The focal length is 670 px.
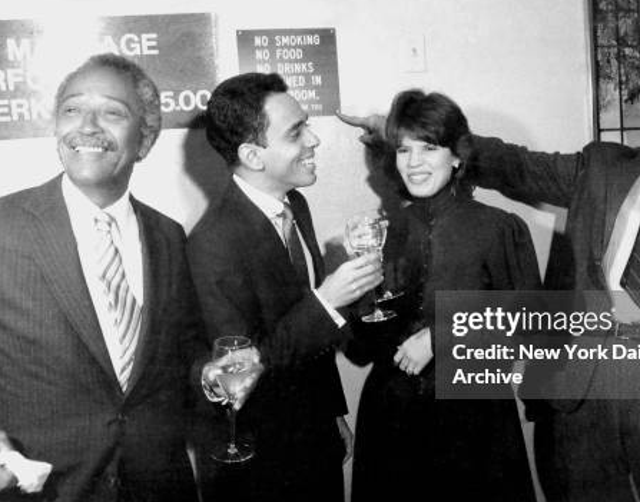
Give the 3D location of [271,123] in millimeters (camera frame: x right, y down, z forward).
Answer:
(-107, -281, 1474)

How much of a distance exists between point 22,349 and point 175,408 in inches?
13.4

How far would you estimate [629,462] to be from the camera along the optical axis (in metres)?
1.76

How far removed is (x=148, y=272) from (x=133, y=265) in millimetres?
33

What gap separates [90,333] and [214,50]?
0.67 metres

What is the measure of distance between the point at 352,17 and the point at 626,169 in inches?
32.1

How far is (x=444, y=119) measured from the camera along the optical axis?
1.62 meters

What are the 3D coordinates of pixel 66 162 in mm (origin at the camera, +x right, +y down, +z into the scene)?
(-527, -186, 1420)

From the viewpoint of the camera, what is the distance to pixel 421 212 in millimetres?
1632

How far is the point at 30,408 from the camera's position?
1.41 metres

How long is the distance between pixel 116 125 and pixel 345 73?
1.76 feet

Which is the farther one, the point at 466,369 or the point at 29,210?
the point at 466,369

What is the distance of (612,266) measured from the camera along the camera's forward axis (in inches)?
66.9

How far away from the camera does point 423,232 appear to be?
1641 millimetres

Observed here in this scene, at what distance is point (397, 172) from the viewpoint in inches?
63.7

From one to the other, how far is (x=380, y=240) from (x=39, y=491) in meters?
0.88

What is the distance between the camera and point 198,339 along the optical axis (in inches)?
59.3

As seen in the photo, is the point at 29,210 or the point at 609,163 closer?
the point at 29,210

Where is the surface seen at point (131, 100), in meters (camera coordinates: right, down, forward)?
(-0.40, -0.32, 1.44)

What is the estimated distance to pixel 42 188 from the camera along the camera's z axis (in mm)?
1432
